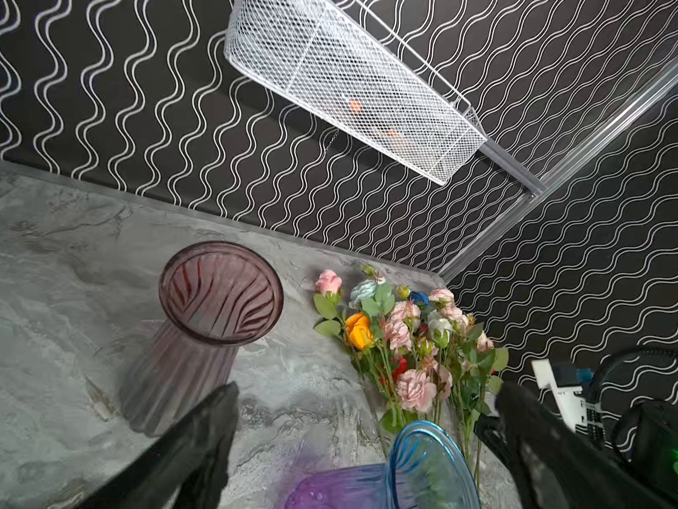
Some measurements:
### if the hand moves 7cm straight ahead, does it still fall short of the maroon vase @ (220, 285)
Yes

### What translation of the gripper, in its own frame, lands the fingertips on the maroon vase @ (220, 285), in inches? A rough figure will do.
Move the gripper 6in left, 3in down and 6in forward.

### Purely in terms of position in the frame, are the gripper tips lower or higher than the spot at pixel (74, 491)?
The gripper tips are higher in the frame.

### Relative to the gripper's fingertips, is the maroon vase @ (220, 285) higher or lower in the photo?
The maroon vase @ (220, 285) is higher in the photo.

